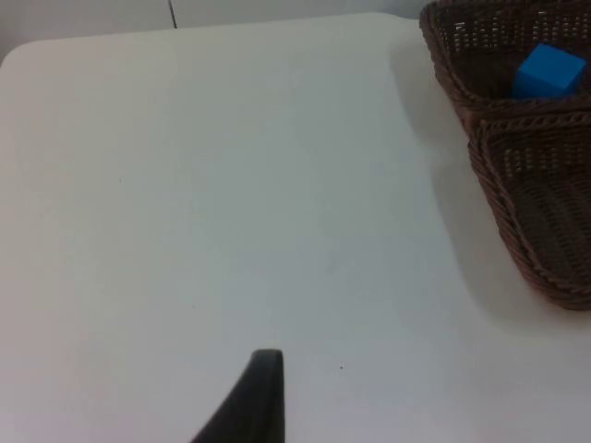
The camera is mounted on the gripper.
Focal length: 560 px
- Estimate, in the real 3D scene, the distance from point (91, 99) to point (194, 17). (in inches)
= 7.0
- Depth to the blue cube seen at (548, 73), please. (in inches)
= 21.3
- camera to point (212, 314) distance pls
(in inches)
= 18.1
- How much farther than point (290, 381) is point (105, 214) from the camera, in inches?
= 4.5
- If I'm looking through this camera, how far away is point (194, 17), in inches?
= 28.7
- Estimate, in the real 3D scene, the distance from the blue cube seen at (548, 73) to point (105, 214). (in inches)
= 17.3
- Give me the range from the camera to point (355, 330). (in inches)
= 17.6
